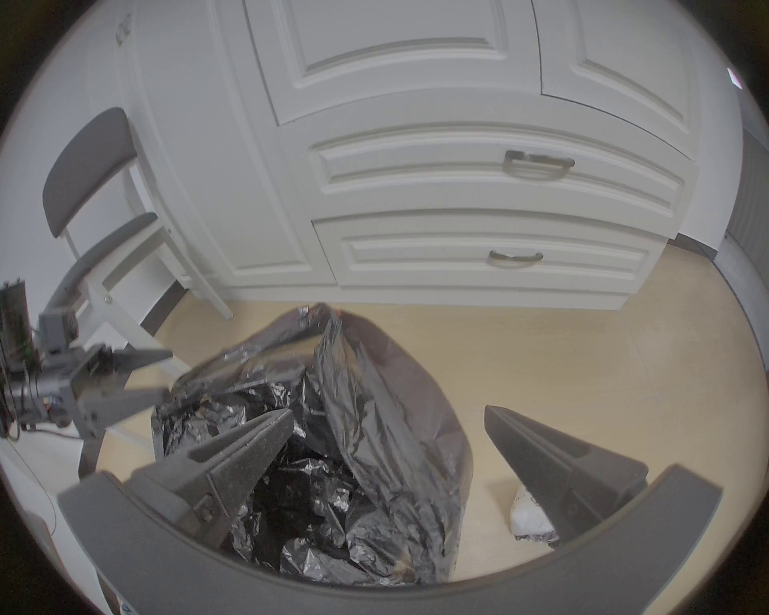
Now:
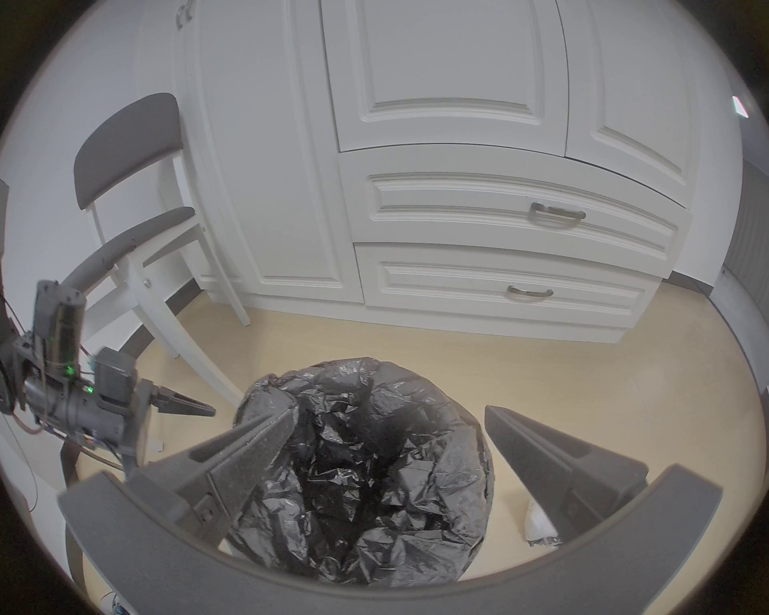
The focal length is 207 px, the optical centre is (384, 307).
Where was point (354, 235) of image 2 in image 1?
[310, 212]
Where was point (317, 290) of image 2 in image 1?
[288, 275]
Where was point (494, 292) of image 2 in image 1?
[475, 259]
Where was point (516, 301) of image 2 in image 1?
[501, 267]
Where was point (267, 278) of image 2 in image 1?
[239, 269]
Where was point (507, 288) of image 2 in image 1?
[489, 253]
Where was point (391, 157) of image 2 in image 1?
[333, 120]
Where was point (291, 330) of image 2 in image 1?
[271, 318]
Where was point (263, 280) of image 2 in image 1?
[236, 271]
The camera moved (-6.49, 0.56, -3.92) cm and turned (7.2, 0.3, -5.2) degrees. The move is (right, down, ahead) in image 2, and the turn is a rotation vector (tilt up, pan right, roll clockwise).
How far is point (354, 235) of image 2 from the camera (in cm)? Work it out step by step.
Same point in image 1: (310, 212)
Lens distortion: too large to triangulate
Depth by eye ≈ 42.3 cm
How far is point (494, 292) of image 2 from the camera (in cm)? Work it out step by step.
Same point in image 1: (475, 259)
Lens distortion: too large to triangulate
Depth by eye ≈ 44.3 cm
